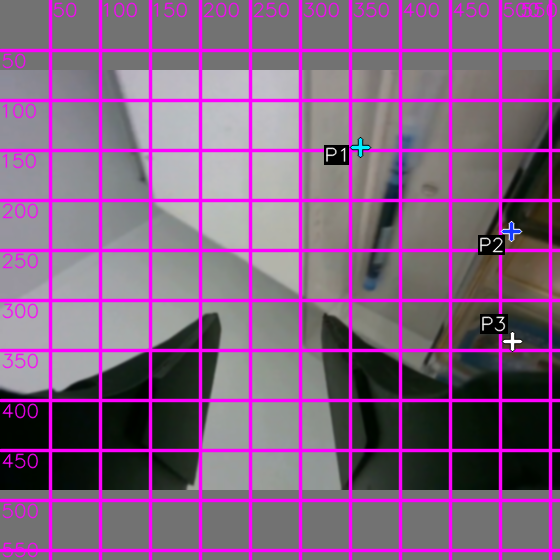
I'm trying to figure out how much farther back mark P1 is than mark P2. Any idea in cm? My estimate is 8.6 cm.
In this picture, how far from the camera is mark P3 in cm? 17.2 cm from the camera.
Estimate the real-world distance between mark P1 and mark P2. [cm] Best guess: 10.7 cm.
